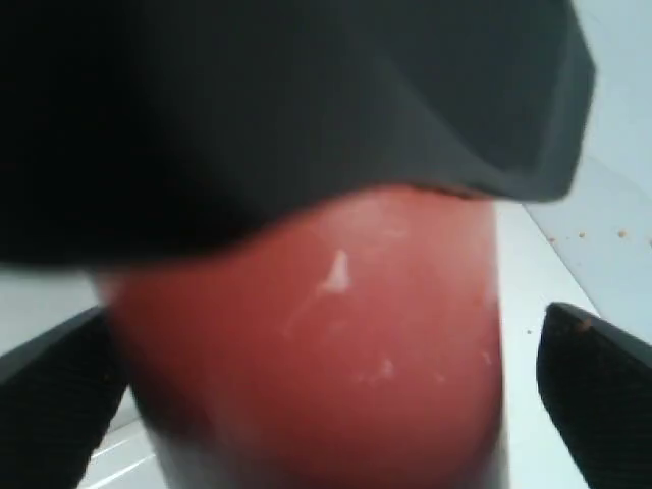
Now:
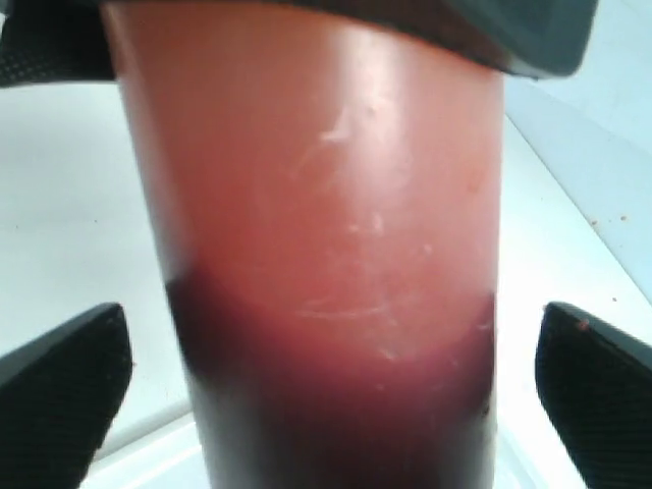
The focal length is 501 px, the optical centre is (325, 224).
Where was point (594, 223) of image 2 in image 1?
[552, 240]
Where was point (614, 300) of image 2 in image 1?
hidden
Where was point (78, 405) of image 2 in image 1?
on the gripper
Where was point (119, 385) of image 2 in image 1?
on the gripper
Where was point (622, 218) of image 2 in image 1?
[581, 235]
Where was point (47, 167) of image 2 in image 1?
out of view
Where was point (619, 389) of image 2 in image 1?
on the gripper
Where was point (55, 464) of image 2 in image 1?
on the gripper
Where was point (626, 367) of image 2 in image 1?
on the gripper
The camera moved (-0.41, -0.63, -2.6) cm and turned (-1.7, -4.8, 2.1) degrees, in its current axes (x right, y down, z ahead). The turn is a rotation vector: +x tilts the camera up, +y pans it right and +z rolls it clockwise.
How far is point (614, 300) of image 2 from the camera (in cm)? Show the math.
Same point in image 1: hidden, so can't triangulate
Depth ~ 43.7 cm
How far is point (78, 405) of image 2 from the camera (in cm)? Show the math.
Same point in image 1: it moves with the camera, so can't triangulate
Depth ~ 7.9 cm
